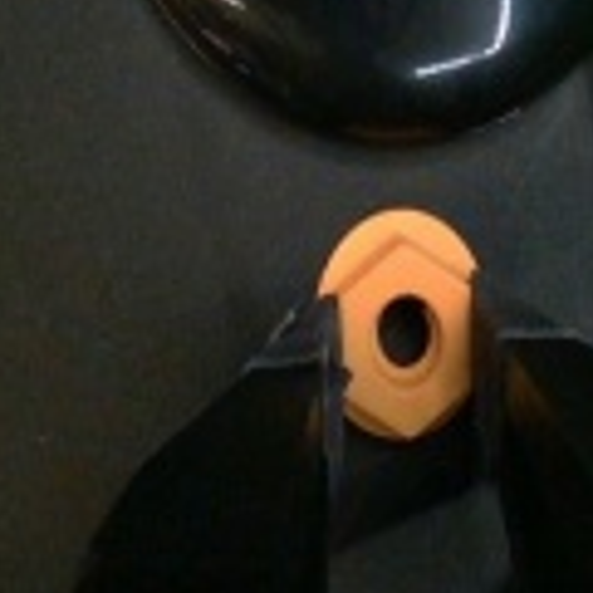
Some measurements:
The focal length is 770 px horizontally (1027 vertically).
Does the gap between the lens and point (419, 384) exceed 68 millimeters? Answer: Yes.
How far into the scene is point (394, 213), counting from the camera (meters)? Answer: 0.146 meters.
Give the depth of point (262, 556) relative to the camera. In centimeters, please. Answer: 7.5 centimeters.
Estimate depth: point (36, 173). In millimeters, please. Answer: 150 millimeters.
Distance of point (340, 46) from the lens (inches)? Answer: 5.4 inches.
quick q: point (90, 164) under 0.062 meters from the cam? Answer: No.
